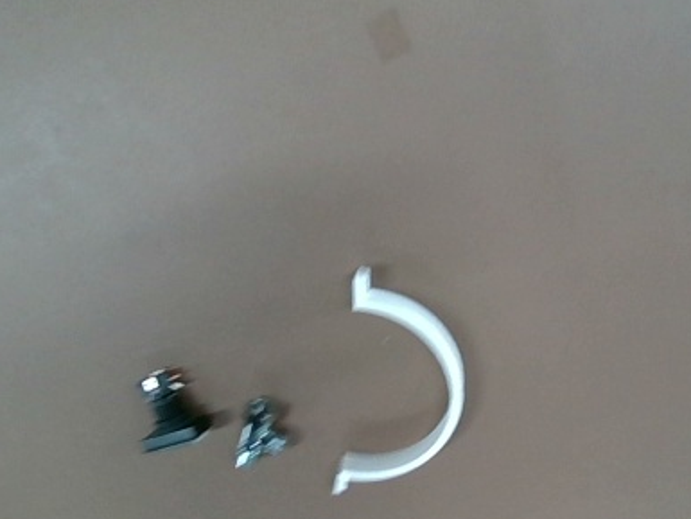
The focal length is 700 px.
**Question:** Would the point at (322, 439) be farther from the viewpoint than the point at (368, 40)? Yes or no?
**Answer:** Yes.

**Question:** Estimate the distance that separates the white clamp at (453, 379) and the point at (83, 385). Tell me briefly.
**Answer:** Estimated: 315 millimeters.

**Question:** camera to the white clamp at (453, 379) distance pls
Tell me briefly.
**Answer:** The camera is 533 millimeters from the white clamp at (453, 379).

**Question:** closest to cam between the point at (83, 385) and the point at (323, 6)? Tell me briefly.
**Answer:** The point at (323, 6) is nearer the lens.

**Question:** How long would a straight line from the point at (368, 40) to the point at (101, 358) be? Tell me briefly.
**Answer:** They're about 337 millimeters apart.

